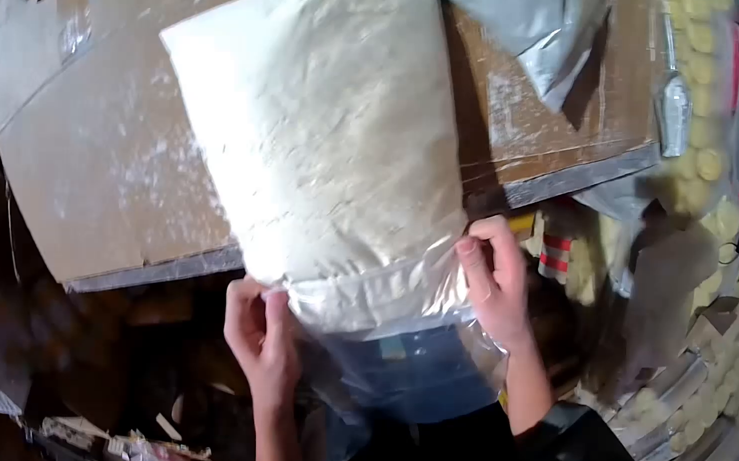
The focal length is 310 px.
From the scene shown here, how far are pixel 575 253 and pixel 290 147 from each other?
0.94m

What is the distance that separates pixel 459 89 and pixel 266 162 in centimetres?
17.8

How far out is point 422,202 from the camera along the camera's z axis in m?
0.22

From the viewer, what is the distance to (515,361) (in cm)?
27.4

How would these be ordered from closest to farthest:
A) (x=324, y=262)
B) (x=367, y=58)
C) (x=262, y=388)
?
(x=367, y=58)
(x=324, y=262)
(x=262, y=388)

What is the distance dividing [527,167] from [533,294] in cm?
92.1

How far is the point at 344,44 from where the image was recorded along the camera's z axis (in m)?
0.17

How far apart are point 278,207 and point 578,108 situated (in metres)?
0.32

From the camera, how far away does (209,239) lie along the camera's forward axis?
27.5cm

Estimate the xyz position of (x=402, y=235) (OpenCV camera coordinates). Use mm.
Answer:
(24, 4, 219)

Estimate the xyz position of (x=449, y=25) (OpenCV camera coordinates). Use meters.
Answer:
(0.068, -0.173, 0.212)

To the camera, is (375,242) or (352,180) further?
(375,242)

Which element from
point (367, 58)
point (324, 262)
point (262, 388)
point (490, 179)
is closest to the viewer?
point (367, 58)

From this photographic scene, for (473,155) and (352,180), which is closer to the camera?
(352,180)

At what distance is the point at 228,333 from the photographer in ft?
0.79

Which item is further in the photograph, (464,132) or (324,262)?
(464,132)

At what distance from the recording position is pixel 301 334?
0.27 meters

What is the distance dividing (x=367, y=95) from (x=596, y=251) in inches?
33.35

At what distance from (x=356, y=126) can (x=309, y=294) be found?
0.426ft

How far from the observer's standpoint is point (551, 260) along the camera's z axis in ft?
3.07

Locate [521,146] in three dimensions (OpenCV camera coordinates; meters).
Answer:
(0.155, -0.083, 0.277)

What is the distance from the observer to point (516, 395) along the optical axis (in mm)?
292

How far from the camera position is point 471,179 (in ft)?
0.95
